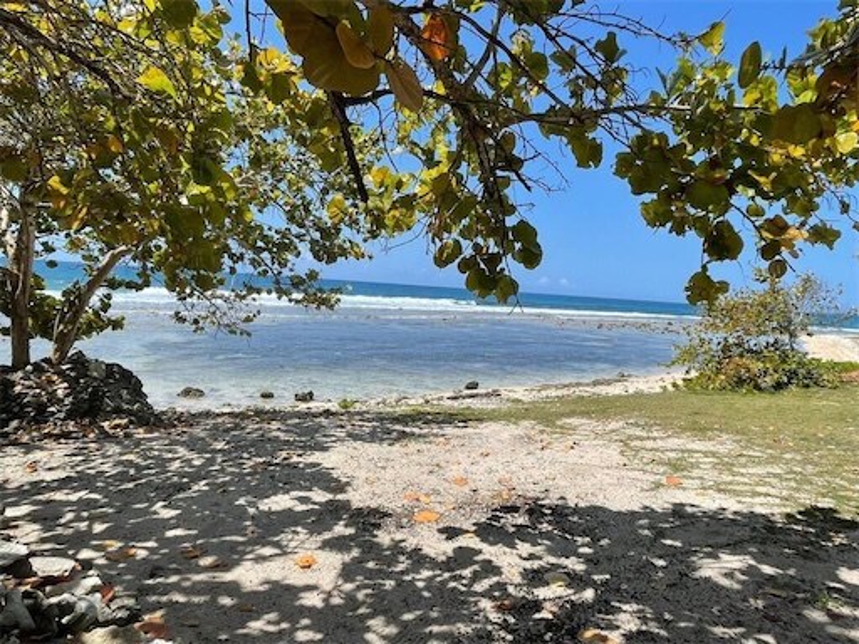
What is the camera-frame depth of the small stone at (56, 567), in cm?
328.8
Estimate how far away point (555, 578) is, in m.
3.529
